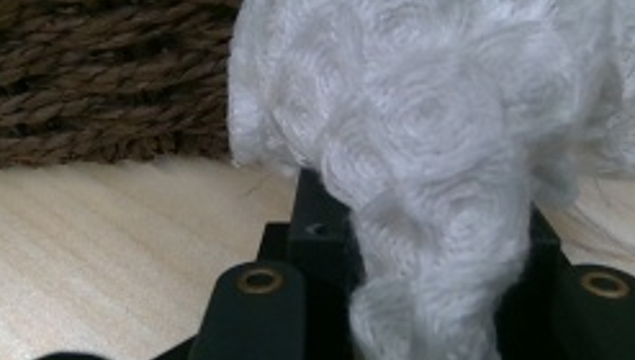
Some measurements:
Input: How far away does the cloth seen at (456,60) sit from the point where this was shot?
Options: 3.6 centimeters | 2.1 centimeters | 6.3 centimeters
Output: 6.3 centimeters
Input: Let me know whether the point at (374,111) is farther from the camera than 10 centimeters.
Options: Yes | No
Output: No
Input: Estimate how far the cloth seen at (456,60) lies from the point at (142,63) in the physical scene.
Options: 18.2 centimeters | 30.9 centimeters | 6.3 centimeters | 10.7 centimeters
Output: 6.3 centimeters
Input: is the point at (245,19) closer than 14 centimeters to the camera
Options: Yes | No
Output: Yes
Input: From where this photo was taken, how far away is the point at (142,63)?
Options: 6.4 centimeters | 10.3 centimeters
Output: 10.3 centimeters
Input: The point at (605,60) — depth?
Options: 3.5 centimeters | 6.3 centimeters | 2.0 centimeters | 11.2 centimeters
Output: 6.3 centimeters
